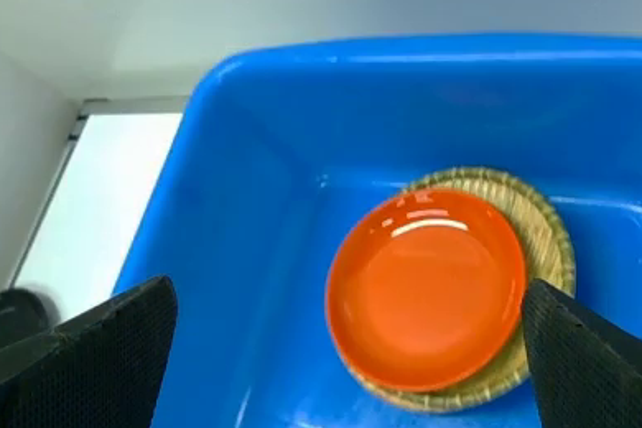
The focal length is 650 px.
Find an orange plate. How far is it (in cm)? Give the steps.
Position in the image: (428, 272)
Endpoints: (425, 191), (425, 390)
Apparent span = 390 - 191 = 199 px
True span ~ 14.5 cm
Depth = focal length * true span / apparent span = 650 * 14.5 / 199 = 47.4 cm
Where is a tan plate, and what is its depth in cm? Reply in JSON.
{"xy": [539, 226], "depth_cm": 44.9}
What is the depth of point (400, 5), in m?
0.51
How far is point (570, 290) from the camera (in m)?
0.42
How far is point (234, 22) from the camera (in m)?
0.59
